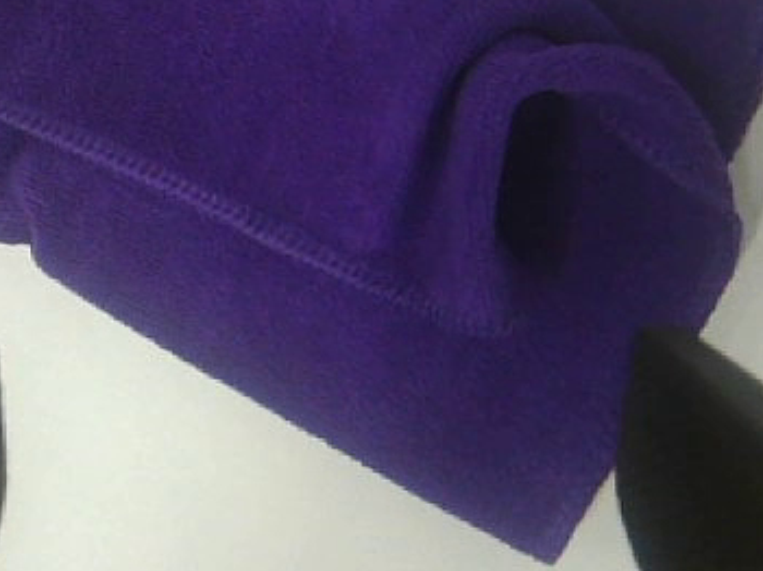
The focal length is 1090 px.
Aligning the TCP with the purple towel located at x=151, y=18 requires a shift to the left.
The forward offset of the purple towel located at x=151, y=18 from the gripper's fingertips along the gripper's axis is fifteen centimetres.
